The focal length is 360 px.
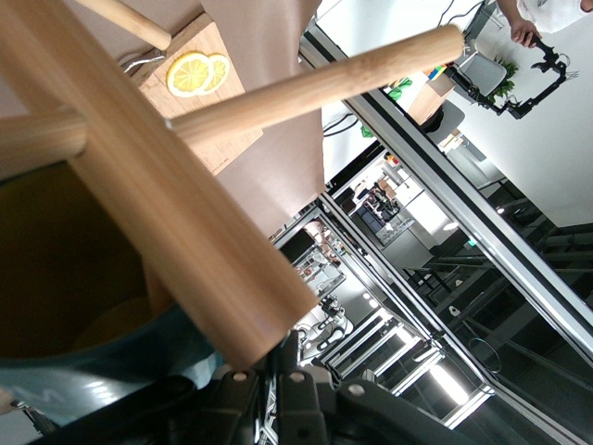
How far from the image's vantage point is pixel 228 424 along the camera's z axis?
0.295ft

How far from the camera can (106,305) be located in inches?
7.01

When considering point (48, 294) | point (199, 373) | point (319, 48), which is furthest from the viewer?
point (319, 48)

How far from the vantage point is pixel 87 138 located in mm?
78

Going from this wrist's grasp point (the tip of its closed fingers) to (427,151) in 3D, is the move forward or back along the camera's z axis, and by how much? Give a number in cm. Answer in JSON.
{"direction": "forward", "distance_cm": 33.7}

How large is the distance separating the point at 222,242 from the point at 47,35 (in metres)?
0.065

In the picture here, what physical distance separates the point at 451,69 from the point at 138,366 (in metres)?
1.639

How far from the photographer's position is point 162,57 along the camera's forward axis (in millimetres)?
375

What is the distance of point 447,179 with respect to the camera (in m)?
0.495

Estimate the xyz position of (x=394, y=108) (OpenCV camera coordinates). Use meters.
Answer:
(0.136, -0.170, 0.514)

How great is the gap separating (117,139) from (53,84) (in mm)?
21

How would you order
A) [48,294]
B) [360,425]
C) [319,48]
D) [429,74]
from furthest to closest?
1. [429,74]
2. [319,48]
3. [48,294]
4. [360,425]

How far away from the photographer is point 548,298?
472mm

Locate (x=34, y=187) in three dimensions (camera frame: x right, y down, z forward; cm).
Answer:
(-10.1, -1.5, 13.6)

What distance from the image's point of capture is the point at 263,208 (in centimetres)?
123.0

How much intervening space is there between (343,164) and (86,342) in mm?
1558

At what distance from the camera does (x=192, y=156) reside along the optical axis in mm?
84

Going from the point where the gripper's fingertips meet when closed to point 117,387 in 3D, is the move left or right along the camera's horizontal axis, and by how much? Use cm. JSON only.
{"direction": "left", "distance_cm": 4.5}

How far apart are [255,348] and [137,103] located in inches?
2.42

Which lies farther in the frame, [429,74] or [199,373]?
[429,74]

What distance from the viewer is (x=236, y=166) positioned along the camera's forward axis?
77.7 cm

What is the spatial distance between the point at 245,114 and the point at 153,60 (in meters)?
0.350

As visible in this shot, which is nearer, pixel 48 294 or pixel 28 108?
pixel 28 108

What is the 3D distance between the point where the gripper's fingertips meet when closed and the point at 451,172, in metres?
0.421

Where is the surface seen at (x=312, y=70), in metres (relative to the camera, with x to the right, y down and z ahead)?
(0.003, -0.039, 0.090)

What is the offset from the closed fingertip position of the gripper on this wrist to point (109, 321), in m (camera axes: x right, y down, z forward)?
(-0.083, -0.016, 0.011)
